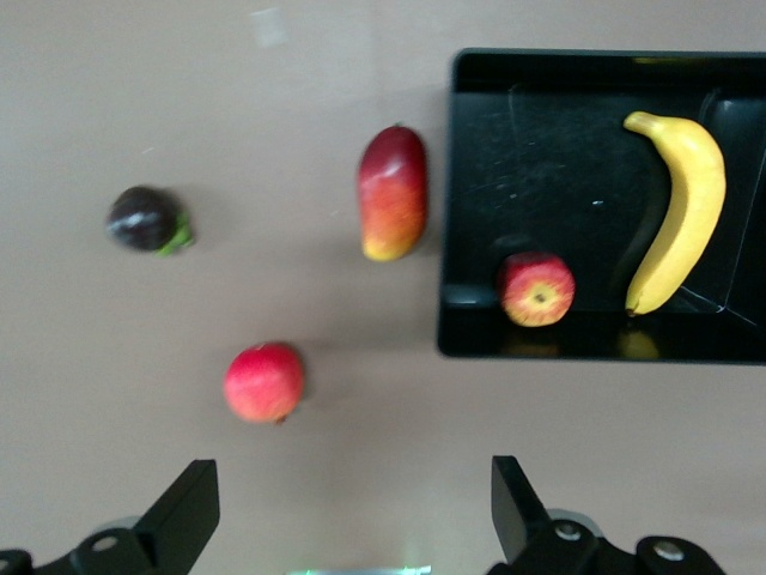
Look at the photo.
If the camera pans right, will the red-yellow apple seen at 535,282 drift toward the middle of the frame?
yes
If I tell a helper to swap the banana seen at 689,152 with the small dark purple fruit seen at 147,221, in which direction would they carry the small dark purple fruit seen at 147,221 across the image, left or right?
right
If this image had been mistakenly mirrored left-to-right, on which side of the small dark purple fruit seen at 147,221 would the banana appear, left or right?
left
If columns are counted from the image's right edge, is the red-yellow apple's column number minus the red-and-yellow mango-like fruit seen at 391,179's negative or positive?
negative
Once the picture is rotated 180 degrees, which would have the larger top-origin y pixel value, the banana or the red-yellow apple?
the banana
